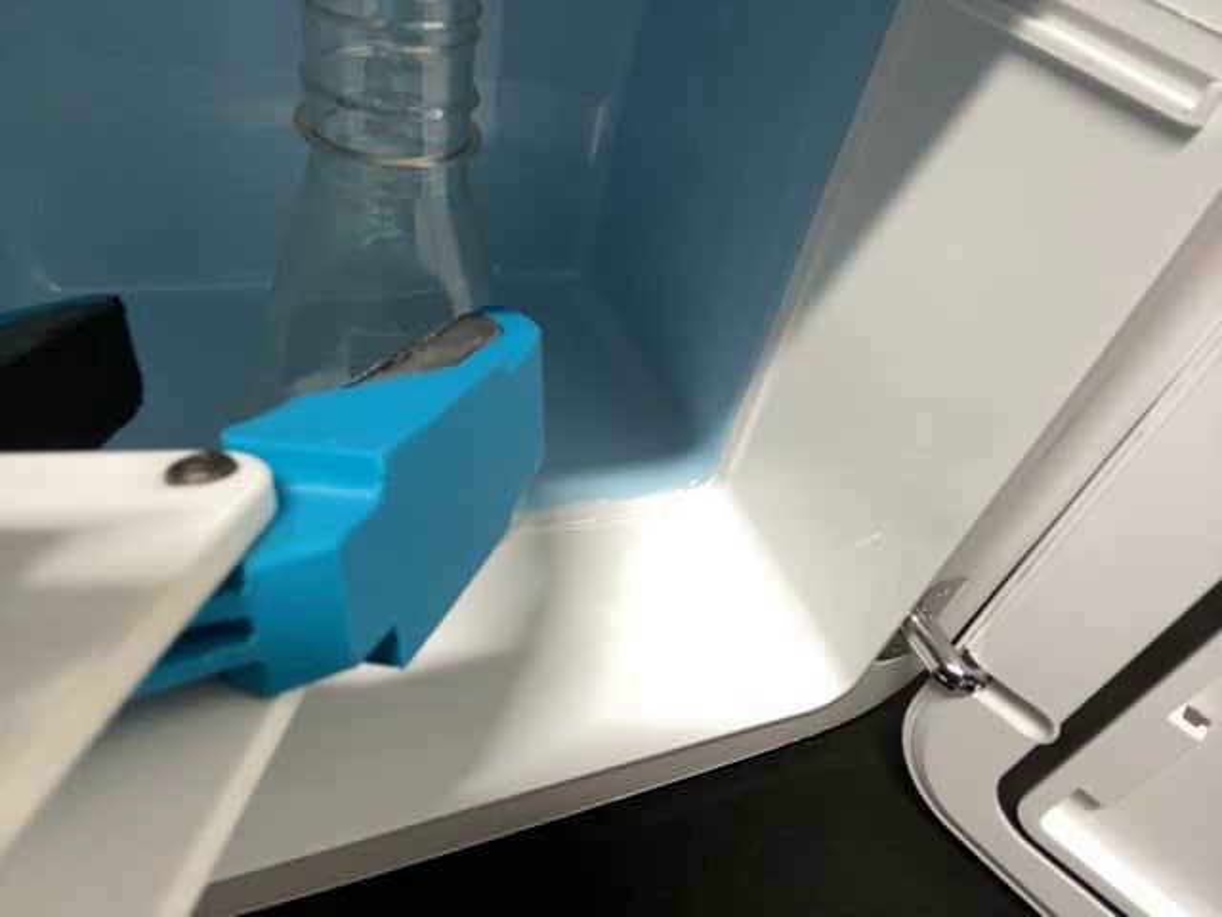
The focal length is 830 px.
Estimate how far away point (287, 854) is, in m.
0.175
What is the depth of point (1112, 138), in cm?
14.1
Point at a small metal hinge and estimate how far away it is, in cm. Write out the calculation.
Pixel: (948, 663)
Edge pixels: (928, 590), (956, 694)
Size in pixels = √((956 - 928)² + (694 - 590)²) = 108 px
Physical size ≈ 2.5 cm
Distance = focal length · physical size / size in pixels = 830 · 2.5 / 108 = 19.2 cm
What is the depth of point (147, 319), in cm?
27.1
